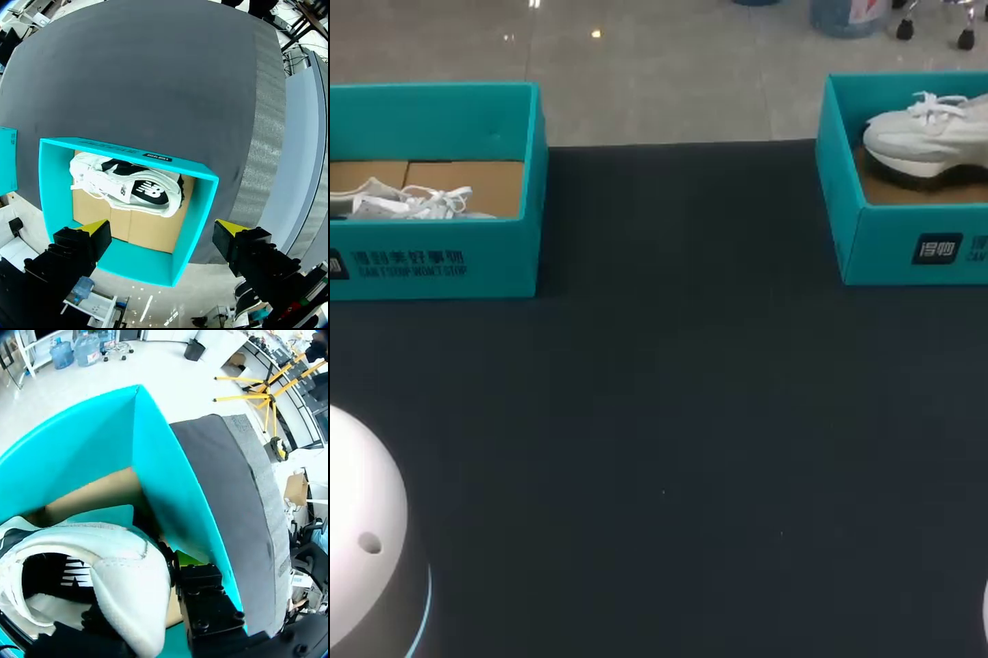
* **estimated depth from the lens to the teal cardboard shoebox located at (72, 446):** 0.085 m
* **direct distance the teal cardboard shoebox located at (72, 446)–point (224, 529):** 0.242 m
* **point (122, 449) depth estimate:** 0.133 m
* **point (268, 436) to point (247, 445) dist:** 1.745 m
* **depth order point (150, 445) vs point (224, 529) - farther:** point (224, 529)
